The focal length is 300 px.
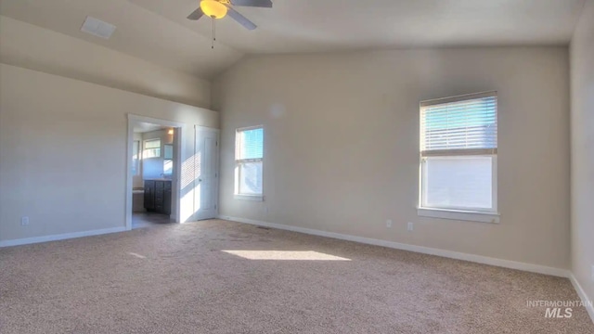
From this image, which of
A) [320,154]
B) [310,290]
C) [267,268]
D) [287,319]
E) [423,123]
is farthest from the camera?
[320,154]

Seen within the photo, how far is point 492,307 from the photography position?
2479 millimetres

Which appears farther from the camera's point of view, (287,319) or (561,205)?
(561,205)

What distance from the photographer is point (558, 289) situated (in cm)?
289

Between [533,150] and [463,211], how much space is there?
3.35 ft

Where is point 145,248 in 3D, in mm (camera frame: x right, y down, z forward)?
(-2109, 1129, 4180)

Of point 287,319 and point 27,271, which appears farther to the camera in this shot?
point 27,271

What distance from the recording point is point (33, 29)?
179 inches

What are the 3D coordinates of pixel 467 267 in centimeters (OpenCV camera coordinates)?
(198, 117, 350)

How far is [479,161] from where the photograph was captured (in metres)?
3.76

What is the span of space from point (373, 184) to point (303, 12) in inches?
101

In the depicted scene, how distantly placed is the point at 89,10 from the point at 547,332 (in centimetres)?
632

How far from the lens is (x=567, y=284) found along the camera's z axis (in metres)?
3.00

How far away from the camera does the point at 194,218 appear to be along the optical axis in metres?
6.44

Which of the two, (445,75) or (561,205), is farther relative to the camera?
(445,75)

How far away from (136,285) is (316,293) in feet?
5.56

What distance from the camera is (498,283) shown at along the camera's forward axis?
302 cm

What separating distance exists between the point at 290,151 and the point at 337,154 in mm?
1023

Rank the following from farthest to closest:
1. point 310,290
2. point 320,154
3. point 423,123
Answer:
1. point 320,154
2. point 423,123
3. point 310,290

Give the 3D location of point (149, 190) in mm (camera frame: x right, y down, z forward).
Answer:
(-3896, 627, 7965)

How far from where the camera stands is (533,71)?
11.2ft

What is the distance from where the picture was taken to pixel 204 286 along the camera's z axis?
2.84m

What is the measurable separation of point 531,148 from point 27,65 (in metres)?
6.93
